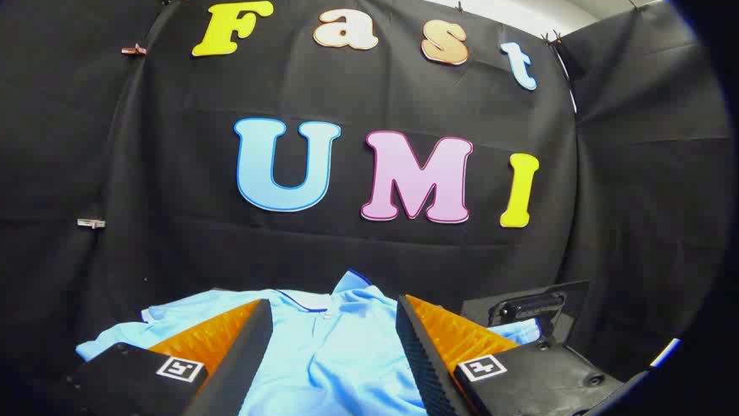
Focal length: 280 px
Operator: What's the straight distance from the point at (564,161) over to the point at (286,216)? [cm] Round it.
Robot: About 121 centimetres, straight-line.
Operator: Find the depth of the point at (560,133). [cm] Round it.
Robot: 103 centimetres from the camera.
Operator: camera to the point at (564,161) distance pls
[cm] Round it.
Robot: It's about 103 centimetres away.
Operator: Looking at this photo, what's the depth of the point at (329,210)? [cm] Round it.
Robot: Depth: 90 centimetres.
